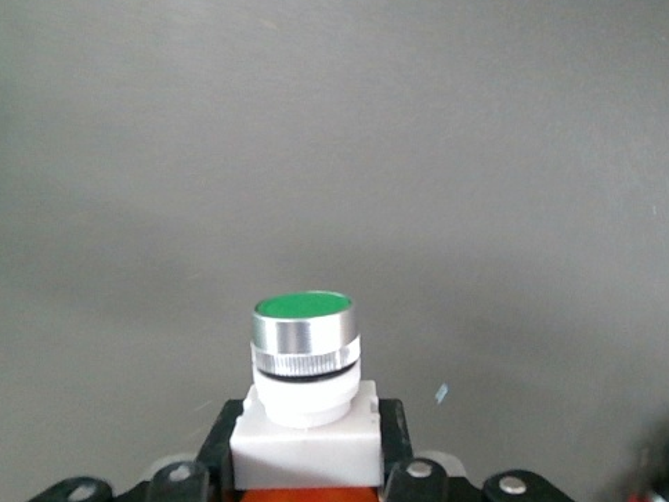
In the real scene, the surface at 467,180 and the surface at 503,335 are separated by nine centimetres, point to point.
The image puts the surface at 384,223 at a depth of twenty-nine centimetres.
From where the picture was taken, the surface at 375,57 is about twenty-seven centimetres away.
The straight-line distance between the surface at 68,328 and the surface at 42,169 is nine centimetres.
